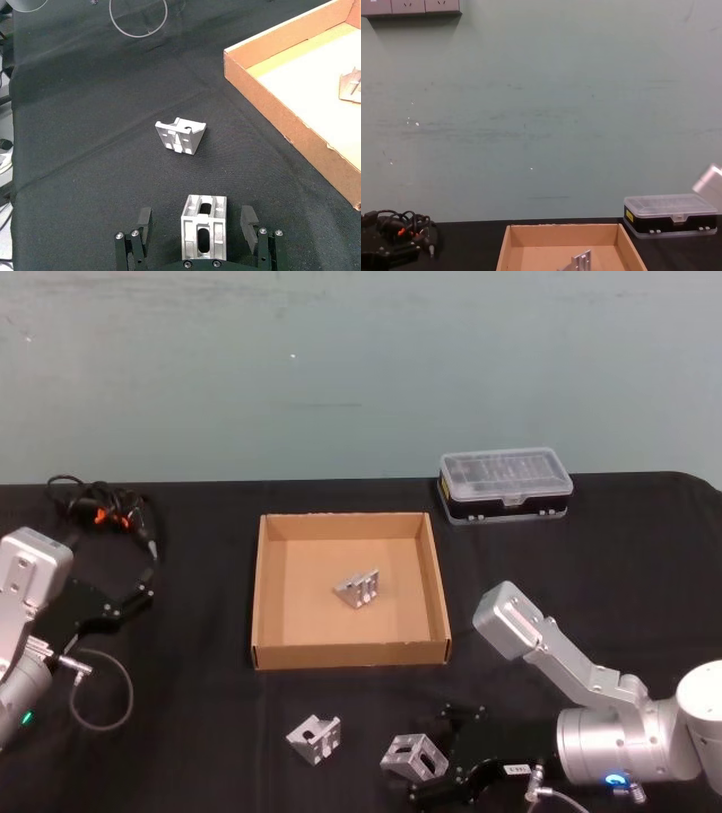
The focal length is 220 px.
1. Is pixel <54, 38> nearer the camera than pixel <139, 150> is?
nope
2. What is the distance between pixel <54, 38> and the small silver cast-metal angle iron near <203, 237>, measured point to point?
around 440 millimetres
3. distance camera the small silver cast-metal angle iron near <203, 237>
around 172 millimetres
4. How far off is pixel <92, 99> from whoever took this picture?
around 304 millimetres
